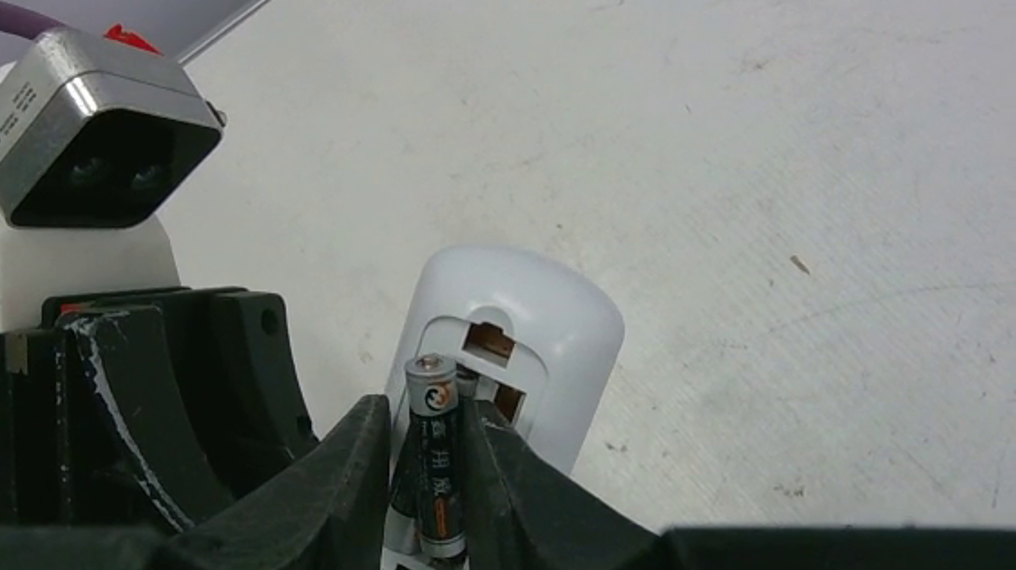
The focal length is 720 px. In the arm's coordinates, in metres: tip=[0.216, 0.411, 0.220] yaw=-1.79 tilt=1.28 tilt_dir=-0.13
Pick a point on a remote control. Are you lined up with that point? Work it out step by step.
Remote control: at (524, 330)
Spot straight below the gripper: (424, 416)
Error right in the image ≈ 0.024 m
Error up in the image ≈ 0.012 m
Image right, in the arm's axes = (cos(yaw), sin(yaw)) = (cos(-1.79), sin(-1.79)) = (-0.217, -0.976)
Image up, in the arm's axes = (-sin(yaw), cos(yaw)) = (0.976, -0.217)
Move = error right × image right + error up × image up = 0.024 × (-0.217, -0.976) + 0.012 × (0.976, -0.217) = (0.007, -0.026) m
New position = tip + move = (0.216, 0.411) + (0.007, -0.026) = (0.223, 0.385) m
Length of the move = √(0.007² + (-0.026)²) = 0.027 m
Lined up (within 0.02 m)? 0.027 ≥ 0.02, so no
